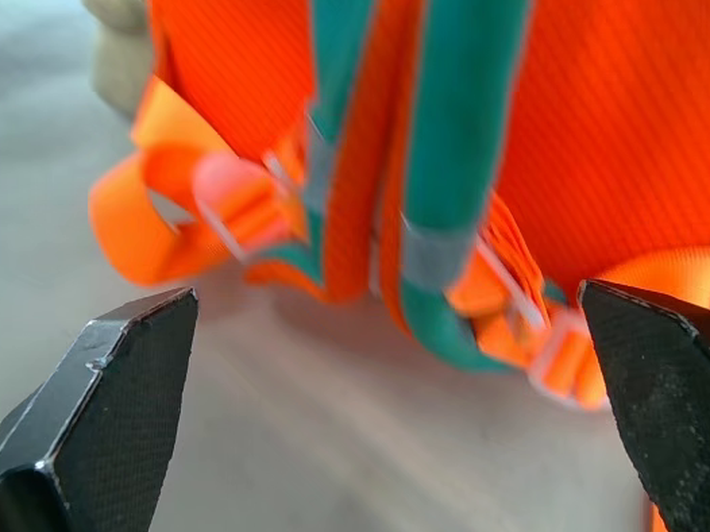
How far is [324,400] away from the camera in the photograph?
7.00 inches

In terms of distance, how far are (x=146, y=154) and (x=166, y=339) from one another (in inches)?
3.99

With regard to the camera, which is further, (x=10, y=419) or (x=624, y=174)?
(x=624, y=174)

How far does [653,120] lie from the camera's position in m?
0.113

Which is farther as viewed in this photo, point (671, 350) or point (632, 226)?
point (632, 226)

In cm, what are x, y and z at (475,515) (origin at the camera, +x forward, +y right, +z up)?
(16.1, 3.6, -7.4)

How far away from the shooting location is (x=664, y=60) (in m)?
0.105

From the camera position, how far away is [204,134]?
0.561 feet

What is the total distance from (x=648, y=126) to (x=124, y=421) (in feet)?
0.376

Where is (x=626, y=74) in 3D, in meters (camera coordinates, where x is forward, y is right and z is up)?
(0.108, 0.056, 0.039)

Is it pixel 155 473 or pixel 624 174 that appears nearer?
pixel 155 473

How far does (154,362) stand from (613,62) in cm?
10.4

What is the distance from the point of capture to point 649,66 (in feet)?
0.350

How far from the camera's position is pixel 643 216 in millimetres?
126

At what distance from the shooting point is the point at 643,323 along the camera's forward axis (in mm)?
84

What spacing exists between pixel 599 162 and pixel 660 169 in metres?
0.013

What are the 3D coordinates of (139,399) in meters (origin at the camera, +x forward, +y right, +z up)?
(0.075, -0.031, -0.019)

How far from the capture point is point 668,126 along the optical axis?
0.369 feet

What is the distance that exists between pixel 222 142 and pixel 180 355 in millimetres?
99

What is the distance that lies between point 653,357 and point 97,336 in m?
0.081

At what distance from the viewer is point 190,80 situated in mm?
169
